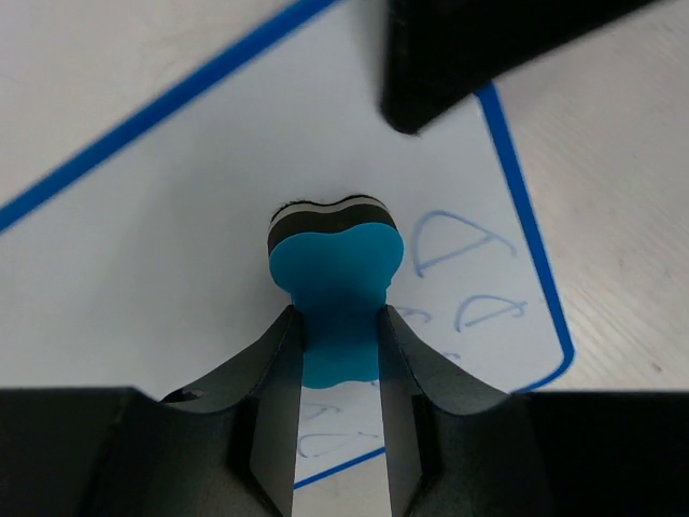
How distant is the surface at [635, 24] from the surface at [112, 411]?
Taking depth into account, the surface at [112, 411] and the surface at [635, 24] are 284 mm apart.

How distant is the surface at [116, 227] from the surface at [490, 59]?
Taking depth into account, the surface at [490, 59] and the surface at [116, 227] are 113 mm apart.

How distant is the surface at [505, 315] from the surface at [341, 270]?
Taking depth into account, the surface at [341, 270] and the surface at [505, 315] are 92 mm apart.

distance camera the surface at [100, 224]
The camera is separated from the surface at [100, 224] by 125 mm.

Assess if the surface at [490, 59] is at a larger distance from the camera than the surface at [635, 24]. Answer yes or no.
no

Check whether the distance from the camera to the surface at [116, 227] is below 200 mm. Answer yes or no.
yes

